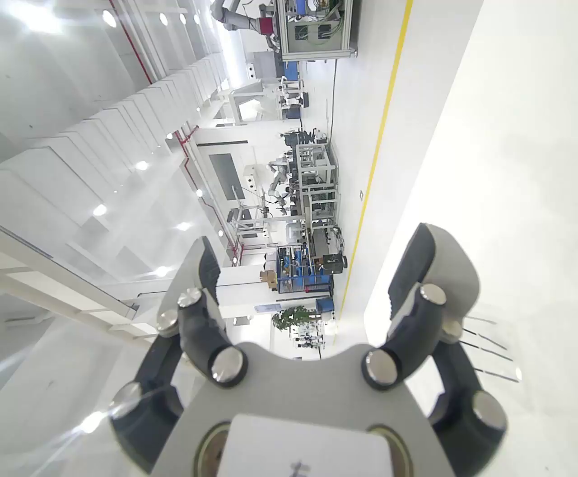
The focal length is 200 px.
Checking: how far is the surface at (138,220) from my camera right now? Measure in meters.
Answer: 4.638 m
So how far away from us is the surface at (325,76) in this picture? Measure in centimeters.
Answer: 417.0 cm
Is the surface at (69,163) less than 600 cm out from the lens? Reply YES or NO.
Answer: YES
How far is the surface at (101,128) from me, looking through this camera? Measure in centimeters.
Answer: 375.7 cm
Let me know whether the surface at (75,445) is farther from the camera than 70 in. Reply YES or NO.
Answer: YES
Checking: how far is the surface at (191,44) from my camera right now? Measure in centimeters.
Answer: 594.3 cm
